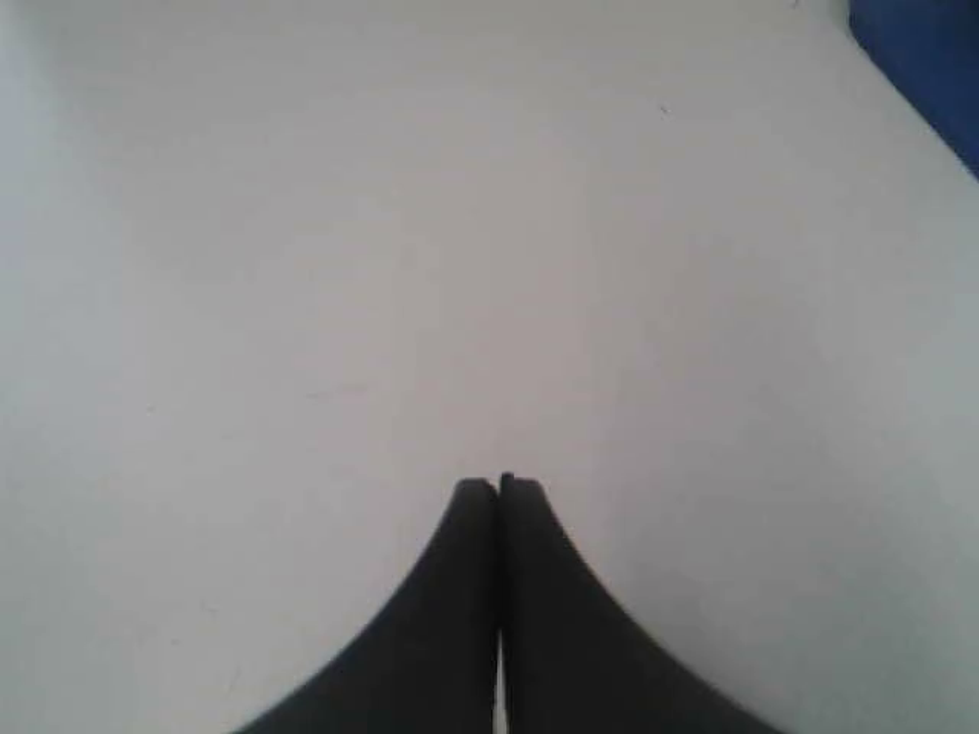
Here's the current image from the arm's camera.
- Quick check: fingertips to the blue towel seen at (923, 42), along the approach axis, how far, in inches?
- about 12.7 inches
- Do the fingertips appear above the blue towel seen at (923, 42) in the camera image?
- no
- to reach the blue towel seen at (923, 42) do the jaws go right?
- yes
